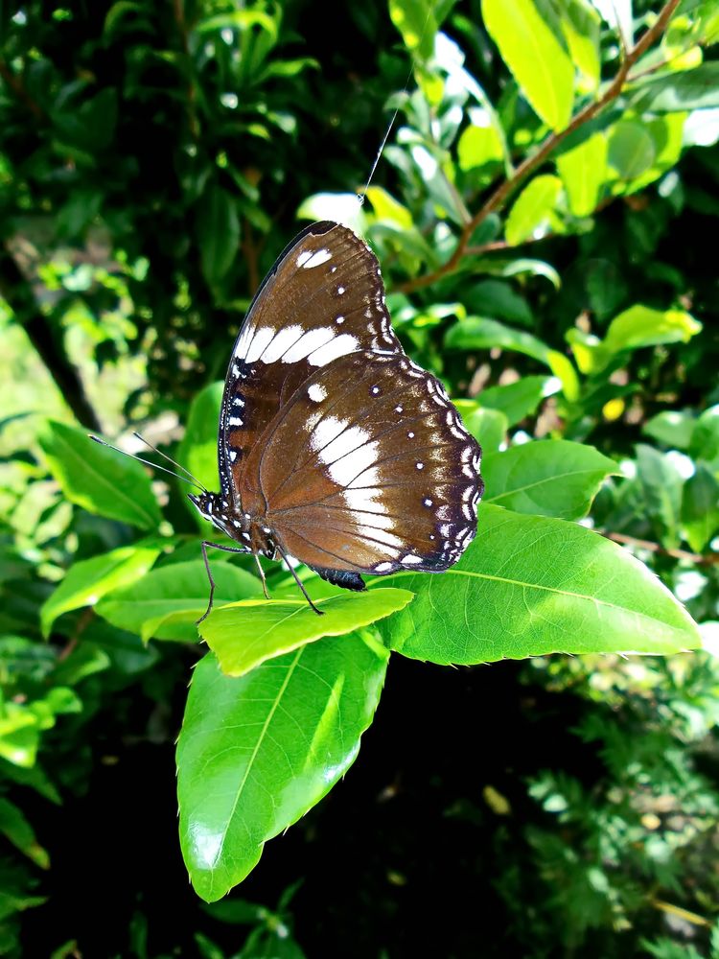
<question>What's the butterfly's width?</question>
<answer>roughly 0.045 m</answer>
